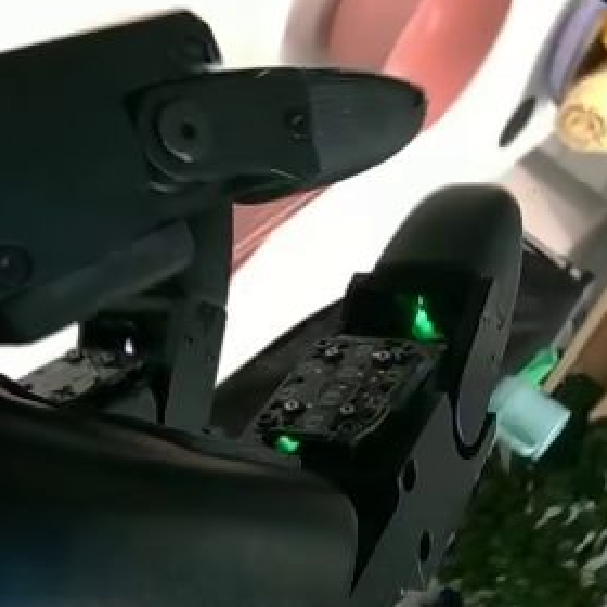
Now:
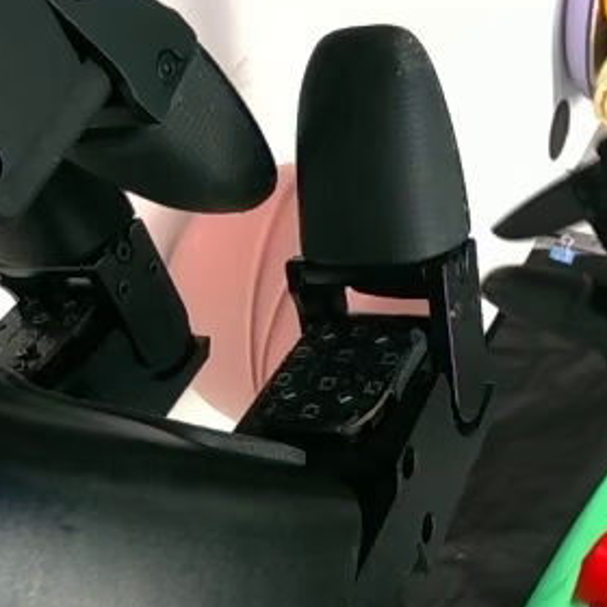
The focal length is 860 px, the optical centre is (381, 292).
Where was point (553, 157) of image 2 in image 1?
[502, 145]
